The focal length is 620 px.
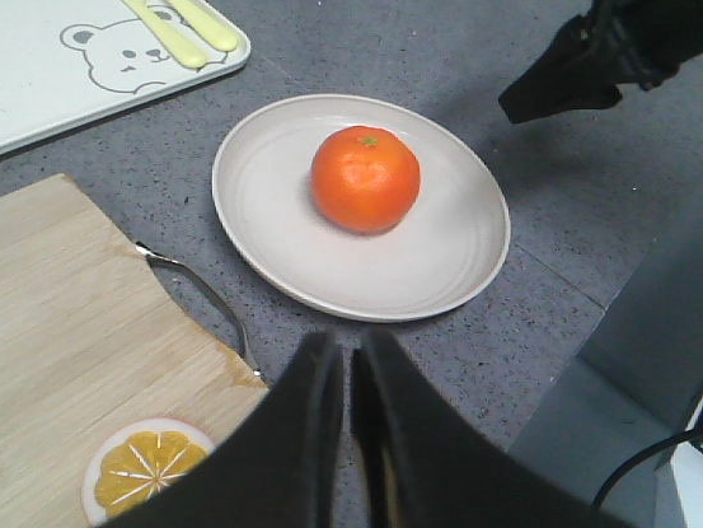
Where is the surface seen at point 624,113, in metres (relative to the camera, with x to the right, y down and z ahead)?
(0.257, -0.141, 0.583)

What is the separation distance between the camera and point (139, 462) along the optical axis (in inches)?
11.02

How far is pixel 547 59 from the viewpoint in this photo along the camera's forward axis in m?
0.365

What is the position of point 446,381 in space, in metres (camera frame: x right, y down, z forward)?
(0.055, 0.067, 0.366)

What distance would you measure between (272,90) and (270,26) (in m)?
0.094

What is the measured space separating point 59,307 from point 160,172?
12.7cm

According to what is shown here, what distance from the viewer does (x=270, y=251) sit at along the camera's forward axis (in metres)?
0.391

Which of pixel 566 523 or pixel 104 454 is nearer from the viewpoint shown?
pixel 566 523

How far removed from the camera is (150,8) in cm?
51.6

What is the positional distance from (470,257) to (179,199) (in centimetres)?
19.7

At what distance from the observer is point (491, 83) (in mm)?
569

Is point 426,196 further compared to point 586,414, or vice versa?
point 586,414

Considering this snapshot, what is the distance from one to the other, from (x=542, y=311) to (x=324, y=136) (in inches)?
7.86

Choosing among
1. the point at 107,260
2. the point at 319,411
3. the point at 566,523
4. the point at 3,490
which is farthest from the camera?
the point at 107,260

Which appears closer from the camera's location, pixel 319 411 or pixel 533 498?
pixel 533 498

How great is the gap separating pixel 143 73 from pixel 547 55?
292 millimetres

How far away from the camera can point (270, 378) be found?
1.118 ft

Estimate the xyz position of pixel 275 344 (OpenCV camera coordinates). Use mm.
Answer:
(-43, 45, 355)

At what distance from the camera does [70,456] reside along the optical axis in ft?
0.918

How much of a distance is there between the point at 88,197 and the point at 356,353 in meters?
0.297

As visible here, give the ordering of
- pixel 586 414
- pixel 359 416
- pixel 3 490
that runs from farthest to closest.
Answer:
pixel 586 414 > pixel 3 490 > pixel 359 416

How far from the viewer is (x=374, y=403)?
3.89 inches

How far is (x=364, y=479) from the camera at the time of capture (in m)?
0.109
